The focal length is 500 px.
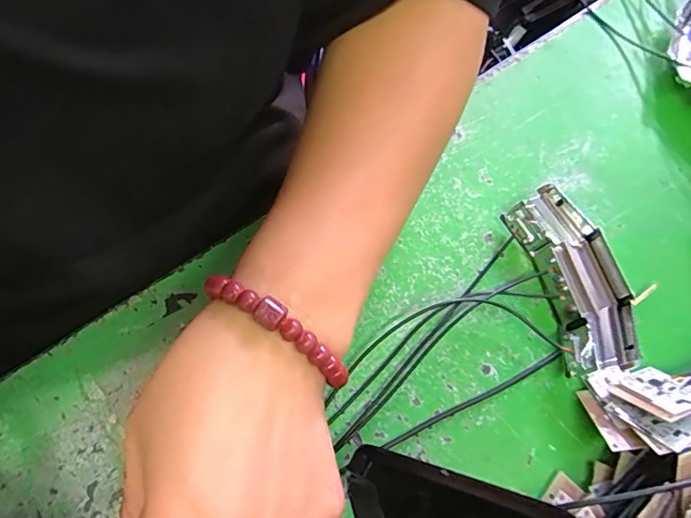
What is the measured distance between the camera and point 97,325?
0.816 feet

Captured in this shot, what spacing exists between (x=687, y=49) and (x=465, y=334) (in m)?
0.267

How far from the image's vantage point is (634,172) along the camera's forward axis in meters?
0.329

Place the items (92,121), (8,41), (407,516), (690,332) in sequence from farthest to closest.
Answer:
(690,332) > (407,516) > (92,121) > (8,41)

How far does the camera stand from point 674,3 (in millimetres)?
389

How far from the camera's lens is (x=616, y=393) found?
0.253 m

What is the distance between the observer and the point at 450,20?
229 millimetres

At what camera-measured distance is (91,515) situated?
0.214m

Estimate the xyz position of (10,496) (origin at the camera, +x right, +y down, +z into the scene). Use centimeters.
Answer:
(-15.0, 10.7, 21.2)

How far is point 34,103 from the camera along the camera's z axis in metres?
0.142

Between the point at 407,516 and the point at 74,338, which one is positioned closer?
the point at 407,516

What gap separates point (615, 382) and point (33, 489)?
28.1 centimetres

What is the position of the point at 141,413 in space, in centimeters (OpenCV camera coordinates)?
(-7.4, 5.6, 17.4)

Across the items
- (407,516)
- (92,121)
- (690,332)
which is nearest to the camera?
(92,121)

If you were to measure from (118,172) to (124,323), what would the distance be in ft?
0.285

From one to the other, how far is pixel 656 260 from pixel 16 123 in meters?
0.326

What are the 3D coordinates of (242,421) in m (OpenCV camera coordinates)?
(-0.034, 0.053, 0.161)

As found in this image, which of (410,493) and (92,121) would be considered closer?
(92,121)

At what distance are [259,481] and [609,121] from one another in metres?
0.318

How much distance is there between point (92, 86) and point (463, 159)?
22.8cm

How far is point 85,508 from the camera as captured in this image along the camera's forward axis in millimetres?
215

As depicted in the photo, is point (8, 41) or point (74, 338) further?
point (74, 338)

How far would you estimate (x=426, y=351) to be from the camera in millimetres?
264
